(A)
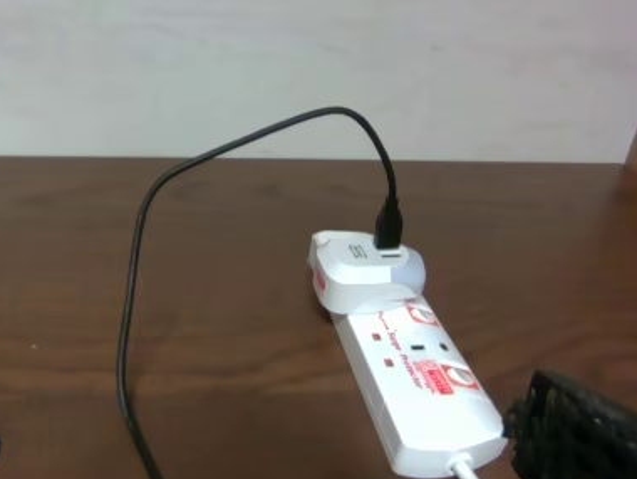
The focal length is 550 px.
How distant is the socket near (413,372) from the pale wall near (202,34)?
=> 39.7 centimeters
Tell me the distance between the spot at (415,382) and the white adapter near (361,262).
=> 8.0 centimeters
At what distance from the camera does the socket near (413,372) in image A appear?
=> 32.0 centimeters
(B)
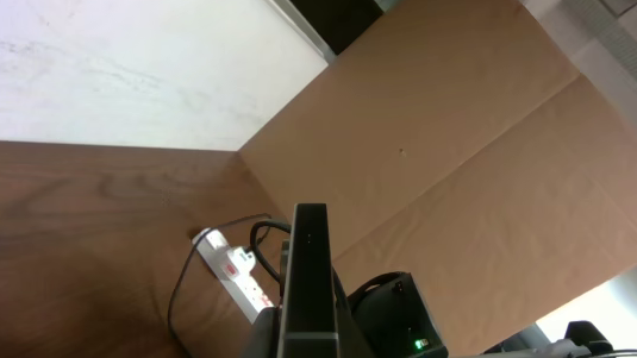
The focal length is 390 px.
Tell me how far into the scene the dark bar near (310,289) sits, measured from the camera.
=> 8.4 centimeters
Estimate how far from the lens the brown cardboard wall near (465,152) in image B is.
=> 92.5 centimeters
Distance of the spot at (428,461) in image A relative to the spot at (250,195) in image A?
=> 31.5 centimeters
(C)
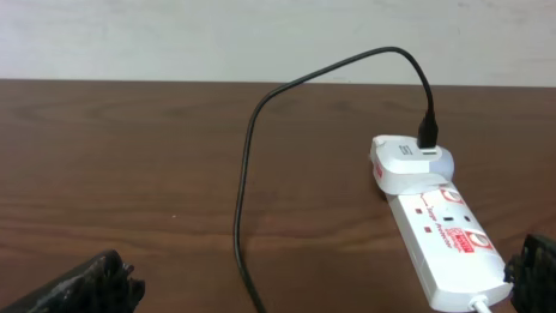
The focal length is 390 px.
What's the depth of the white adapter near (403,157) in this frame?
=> 33.6 centimeters
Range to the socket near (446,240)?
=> 29.6 centimeters
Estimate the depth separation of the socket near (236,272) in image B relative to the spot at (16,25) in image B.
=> 26.3 centimeters
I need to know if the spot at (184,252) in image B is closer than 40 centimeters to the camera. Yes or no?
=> no
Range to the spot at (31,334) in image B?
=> 36.6 centimeters
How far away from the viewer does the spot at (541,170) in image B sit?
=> 88.0 centimeters
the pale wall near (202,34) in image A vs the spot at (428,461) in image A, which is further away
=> the pale wall near (202,34) in image A
